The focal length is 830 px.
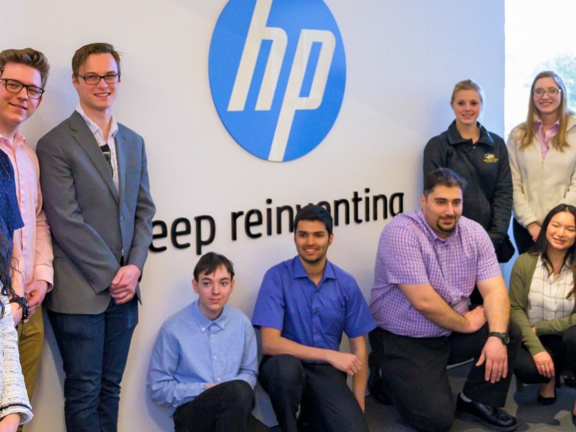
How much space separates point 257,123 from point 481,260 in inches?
49.4

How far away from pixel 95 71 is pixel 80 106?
0.16 metres

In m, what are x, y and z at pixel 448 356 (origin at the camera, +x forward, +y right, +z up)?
(4.02, 0.75, -0.67)

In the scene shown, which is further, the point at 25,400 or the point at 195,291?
the point at 195,291

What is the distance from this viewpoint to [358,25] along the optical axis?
421 centimetres

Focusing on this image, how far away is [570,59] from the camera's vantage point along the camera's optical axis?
5.52 meters

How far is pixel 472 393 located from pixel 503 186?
3.81 feet

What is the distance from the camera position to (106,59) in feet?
9.48

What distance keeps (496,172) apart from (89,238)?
7.96ft

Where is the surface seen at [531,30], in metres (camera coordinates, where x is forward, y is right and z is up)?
(5.66, 1.61, 1.23)

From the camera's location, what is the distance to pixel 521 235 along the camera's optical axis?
4624 mm

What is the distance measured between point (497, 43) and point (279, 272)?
7.36 feet

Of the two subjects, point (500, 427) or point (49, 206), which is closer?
point (49, 206)

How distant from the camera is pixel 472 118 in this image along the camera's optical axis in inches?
174

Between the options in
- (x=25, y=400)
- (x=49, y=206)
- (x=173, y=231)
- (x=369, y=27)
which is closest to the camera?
(x=25, y=400)

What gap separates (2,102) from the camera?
265 cm

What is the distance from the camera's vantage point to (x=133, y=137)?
3.10 m

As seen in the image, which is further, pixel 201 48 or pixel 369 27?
pixel 369 27

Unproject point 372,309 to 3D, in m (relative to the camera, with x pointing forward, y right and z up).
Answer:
(4.15, 0.41, -0.46)

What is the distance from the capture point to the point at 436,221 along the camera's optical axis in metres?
3.89

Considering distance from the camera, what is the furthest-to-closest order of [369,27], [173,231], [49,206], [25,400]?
[369,27] > [173,231] > [49,206] > [25,400]

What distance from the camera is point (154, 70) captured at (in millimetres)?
3294

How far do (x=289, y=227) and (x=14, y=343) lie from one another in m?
2.06
